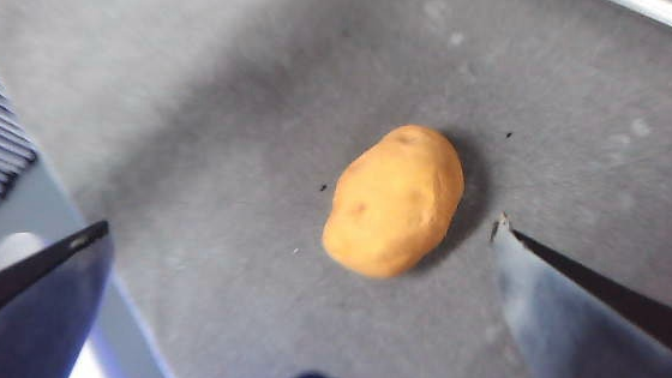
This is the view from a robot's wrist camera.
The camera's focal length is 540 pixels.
What would you say the width of the orange-brown potato is?
From the image, the width of the orange-brown potato is estimated at 6.6 cm.
